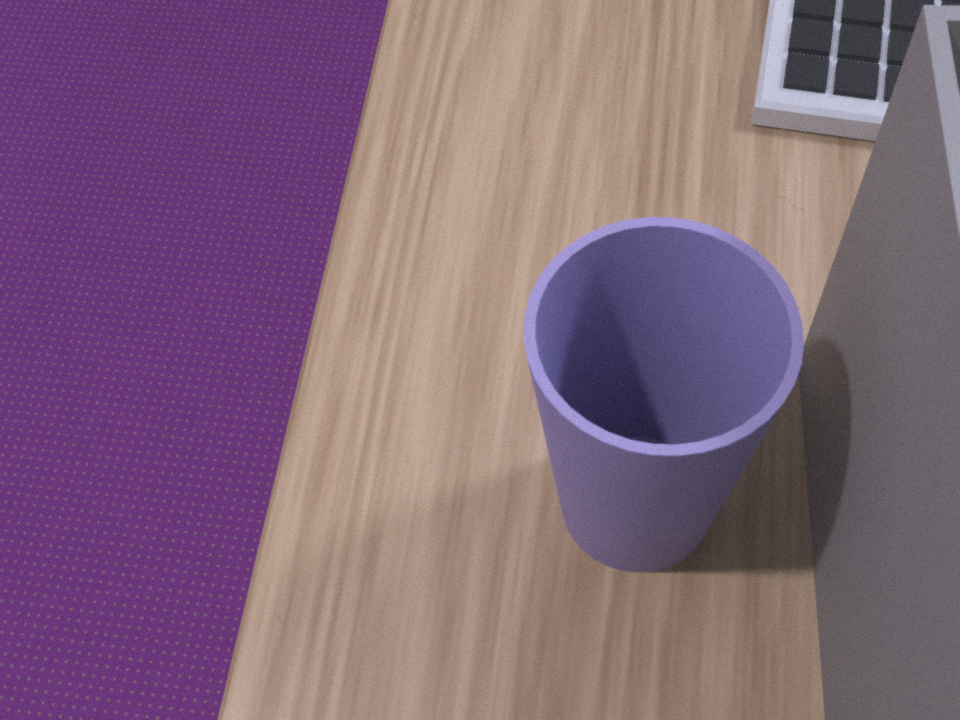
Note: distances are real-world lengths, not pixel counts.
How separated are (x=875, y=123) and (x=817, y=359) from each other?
0.399 ft

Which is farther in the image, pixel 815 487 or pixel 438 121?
pixel 438 121

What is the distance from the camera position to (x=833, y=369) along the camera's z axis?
1.260ft

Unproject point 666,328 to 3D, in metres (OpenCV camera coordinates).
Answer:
(0.056, -0.009, 0.377)

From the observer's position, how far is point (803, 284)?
460mm

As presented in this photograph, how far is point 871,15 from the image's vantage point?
0.50 metres

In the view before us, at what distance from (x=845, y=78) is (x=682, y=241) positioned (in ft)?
0.59

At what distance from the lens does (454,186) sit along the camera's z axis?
1.604 ft

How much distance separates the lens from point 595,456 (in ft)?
1.06

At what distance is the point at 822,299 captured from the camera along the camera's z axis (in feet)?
1.32

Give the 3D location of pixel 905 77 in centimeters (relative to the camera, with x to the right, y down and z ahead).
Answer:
(10.5, -7.0, 31.0)

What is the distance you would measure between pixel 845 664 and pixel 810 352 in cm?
11.0

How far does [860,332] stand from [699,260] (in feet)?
0.16

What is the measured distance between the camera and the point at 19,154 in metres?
1.49

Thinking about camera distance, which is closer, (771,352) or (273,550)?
(771,352)

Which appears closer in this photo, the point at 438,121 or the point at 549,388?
the point at 549,388

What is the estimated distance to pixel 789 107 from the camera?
48.4 cm
